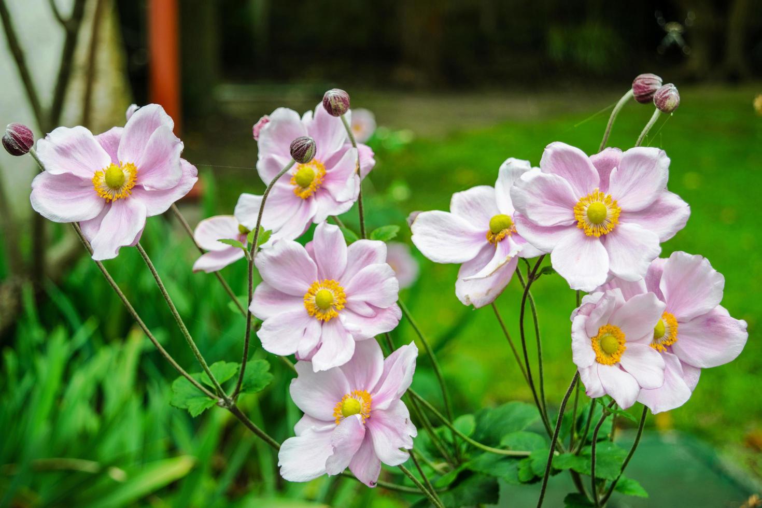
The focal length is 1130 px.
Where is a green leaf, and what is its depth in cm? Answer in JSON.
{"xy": [189, 396], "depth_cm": 45.6}
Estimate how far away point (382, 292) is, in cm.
41.4
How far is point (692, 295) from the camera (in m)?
0.416
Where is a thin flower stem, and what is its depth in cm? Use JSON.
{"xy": [251, 279], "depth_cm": 41.5}
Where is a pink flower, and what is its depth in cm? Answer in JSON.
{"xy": [599, 211], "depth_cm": 40.5}
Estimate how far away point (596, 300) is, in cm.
39.0
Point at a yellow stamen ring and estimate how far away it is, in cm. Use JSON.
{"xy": [596, 213], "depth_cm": 40.5}
